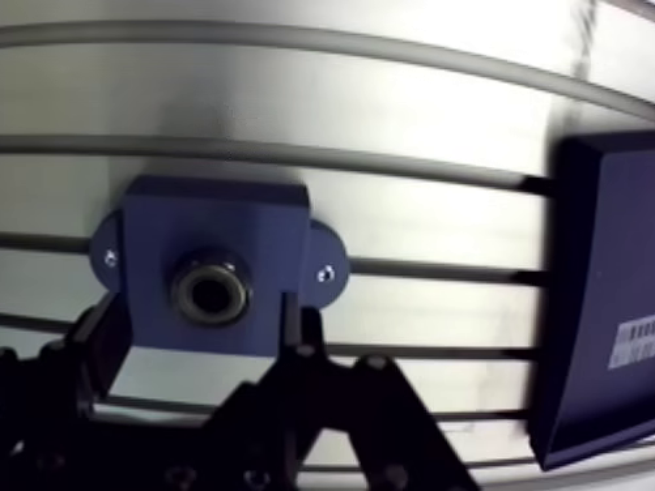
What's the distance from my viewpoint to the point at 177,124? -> About 20 centimetres.
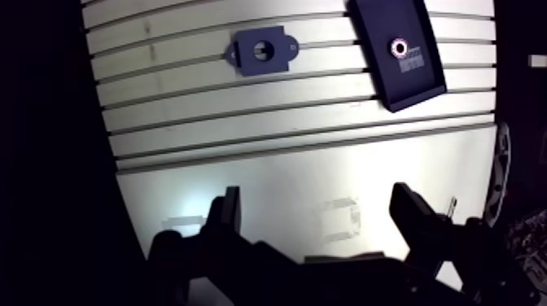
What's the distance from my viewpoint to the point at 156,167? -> About 56 centimetres.
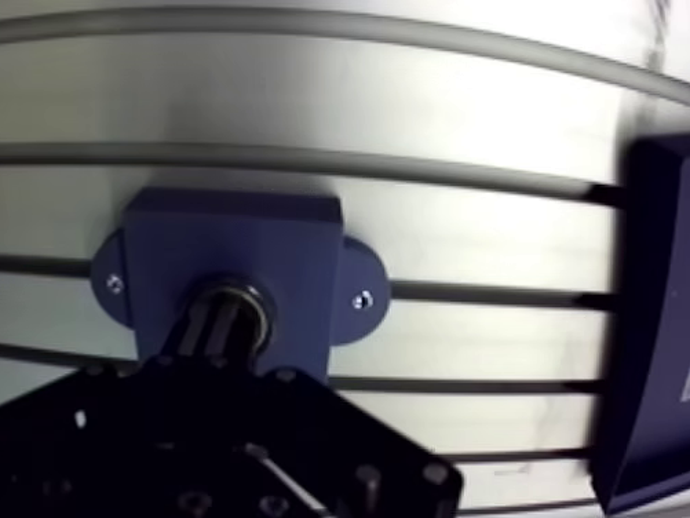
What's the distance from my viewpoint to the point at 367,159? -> About 19 centimetres.
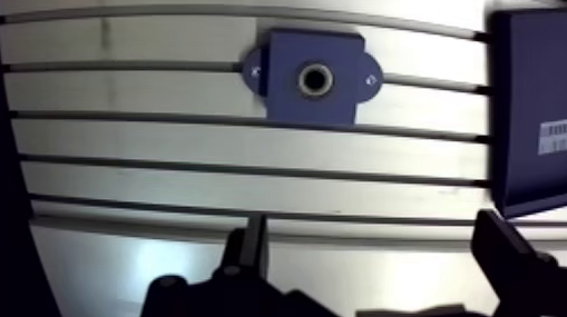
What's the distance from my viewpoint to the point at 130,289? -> About 47 centimetres.
